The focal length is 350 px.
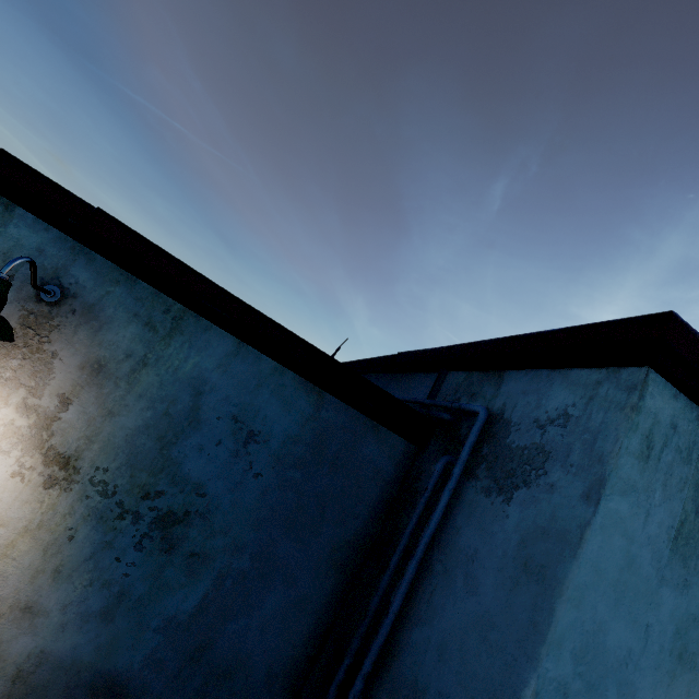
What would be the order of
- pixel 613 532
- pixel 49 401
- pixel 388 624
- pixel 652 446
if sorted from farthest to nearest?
pixel 49 401 > pixel 388 624 > pixel 652 446 > pixel 613 532

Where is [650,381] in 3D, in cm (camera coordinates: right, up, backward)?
(149, -16, -173)

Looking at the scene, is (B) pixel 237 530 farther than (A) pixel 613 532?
Yes

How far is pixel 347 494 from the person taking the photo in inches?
113

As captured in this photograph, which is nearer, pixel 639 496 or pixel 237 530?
pixel 639 496

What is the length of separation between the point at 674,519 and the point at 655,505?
5.7 inches

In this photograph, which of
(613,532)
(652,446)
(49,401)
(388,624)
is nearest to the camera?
(613,532)

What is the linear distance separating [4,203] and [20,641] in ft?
9.28

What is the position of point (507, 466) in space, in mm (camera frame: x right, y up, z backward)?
(968, -720, -2143)

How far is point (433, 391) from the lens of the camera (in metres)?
3.36

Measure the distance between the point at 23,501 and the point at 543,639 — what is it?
119 inches

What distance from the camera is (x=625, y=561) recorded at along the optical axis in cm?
159

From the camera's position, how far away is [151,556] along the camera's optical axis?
7.99 ft

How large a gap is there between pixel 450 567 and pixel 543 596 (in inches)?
24.5

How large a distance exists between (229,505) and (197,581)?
550mm

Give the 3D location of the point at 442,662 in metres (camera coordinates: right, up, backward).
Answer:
(0.48, -1.61, -1.80)

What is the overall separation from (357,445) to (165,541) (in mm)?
1544

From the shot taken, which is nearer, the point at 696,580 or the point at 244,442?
the point at 696,580

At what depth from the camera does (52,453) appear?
91.3 inches

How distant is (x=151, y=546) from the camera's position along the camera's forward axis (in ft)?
8.00

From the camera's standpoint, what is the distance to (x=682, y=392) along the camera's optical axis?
5.84 ft

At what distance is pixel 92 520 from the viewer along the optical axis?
7.72 ft

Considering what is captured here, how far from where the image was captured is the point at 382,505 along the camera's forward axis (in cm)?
295
